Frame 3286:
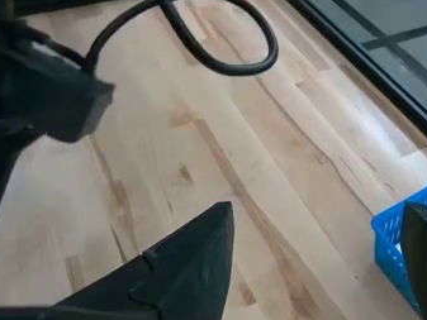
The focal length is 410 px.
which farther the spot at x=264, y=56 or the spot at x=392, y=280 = spot at x=264, y=56
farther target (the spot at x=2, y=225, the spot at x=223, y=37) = spot at x=223, y=37
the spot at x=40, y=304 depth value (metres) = 0.358
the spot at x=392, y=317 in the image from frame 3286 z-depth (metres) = 0.327
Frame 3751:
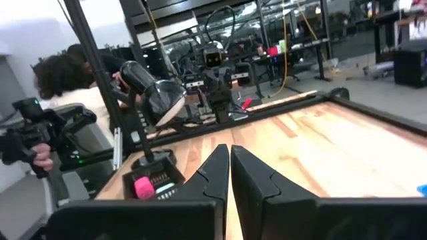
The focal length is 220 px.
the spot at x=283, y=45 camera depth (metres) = 4.041
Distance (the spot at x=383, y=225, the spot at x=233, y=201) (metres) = 0.374
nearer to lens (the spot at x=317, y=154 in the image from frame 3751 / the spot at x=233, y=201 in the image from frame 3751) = spot at x=233, y=201 in the image from frame 3751
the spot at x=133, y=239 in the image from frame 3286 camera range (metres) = 0.391
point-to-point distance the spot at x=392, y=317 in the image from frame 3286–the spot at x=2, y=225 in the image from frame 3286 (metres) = 0.352
